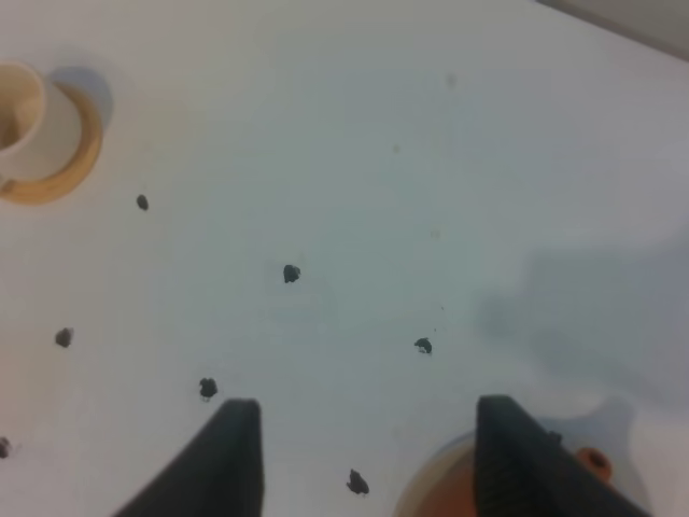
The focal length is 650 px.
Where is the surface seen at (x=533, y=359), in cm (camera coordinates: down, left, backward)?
(4.6, -8.7, -30.8)

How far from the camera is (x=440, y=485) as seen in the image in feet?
0.92

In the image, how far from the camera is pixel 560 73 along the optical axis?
33.9cm

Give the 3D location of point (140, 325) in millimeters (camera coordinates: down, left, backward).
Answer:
(34, 106, -338)

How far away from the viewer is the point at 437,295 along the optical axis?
1.052 ft

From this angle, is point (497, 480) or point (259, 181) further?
point (259, 181)

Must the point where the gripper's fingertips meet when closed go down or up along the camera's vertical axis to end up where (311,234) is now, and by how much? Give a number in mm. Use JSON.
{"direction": "up", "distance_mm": 43}

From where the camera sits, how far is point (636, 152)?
1.066 ft

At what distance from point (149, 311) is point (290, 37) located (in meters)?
0.17

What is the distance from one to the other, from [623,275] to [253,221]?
18.4cm

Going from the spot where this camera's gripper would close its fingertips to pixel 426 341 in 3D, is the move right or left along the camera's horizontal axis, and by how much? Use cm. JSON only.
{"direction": "right", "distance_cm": 3.6}

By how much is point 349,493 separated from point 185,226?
0.521ft

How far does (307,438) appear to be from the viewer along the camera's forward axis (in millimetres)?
314

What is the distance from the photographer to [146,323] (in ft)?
1.11

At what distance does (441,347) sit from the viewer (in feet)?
1.03

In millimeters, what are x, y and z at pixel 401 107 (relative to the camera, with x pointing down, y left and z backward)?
(-81, -29, -347)

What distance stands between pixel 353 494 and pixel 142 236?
171mm

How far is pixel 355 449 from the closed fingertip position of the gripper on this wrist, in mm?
198

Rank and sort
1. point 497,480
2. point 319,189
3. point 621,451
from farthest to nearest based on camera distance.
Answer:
point 319,189, point 621,451, point 497,480

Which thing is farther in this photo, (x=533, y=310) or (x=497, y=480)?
(x=533, y=310)

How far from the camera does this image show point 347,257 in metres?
0.33

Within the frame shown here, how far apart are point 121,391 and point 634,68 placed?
306 mm

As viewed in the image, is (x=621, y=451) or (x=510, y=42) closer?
(x=621, y=451)

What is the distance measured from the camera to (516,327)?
31.2 cm

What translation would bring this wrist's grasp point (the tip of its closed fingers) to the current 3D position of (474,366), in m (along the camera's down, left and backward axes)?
(0.021, -0.058, -0.191)

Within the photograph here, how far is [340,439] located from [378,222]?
0.11 meters

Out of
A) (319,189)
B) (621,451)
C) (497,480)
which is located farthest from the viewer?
(319,189)
